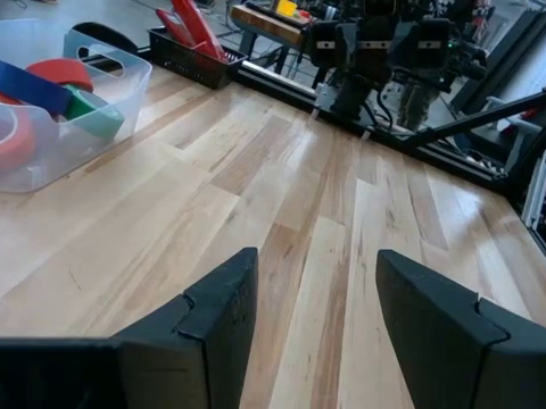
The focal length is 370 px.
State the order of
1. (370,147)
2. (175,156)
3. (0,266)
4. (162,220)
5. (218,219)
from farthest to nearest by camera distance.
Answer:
(370,147) > (175,156) > (218,219) > (162,220) > (0,266)

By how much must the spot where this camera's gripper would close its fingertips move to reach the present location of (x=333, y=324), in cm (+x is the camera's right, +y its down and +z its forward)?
(3.4, 7.4, 17.5)

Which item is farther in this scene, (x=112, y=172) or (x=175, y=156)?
(x=175, y=156)

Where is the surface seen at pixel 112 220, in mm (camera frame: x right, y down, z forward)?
(-127, 13, 296)

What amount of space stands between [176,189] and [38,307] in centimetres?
16.1

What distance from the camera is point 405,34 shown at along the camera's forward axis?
0.484m

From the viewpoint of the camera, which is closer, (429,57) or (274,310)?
(274,310)

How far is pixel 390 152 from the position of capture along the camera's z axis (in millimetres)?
634

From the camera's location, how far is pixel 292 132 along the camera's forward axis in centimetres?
55.8

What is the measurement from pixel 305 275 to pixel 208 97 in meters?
0.352

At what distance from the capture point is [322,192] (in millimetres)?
443

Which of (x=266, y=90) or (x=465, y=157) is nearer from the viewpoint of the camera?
(x=266, y=90)

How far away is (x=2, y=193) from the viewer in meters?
0.282

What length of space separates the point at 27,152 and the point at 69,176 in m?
0.036

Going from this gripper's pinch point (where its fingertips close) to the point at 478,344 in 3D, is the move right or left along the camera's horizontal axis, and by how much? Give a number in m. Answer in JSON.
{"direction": "right", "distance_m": 0.020}

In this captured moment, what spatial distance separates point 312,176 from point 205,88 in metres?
0.249

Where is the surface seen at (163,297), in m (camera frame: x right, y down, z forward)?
(-0.075, 0.064, 0.255)

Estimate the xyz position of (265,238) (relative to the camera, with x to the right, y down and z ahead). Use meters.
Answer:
(-0.006, 0.031, 0.342)

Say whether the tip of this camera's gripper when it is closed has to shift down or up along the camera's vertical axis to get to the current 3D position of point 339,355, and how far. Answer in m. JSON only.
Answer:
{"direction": "down", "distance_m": 0.089}

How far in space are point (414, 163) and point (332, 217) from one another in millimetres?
301

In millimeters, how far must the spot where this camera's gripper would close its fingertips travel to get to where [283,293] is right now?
191

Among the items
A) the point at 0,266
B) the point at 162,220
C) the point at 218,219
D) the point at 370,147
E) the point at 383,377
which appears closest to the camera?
the point at 0,266

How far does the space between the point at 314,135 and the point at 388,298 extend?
19.71 inches

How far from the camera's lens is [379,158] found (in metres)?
0.593

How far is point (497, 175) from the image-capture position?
71.4 centimetres

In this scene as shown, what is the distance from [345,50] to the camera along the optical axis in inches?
20.37

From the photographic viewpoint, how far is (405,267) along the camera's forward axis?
0.090 metres
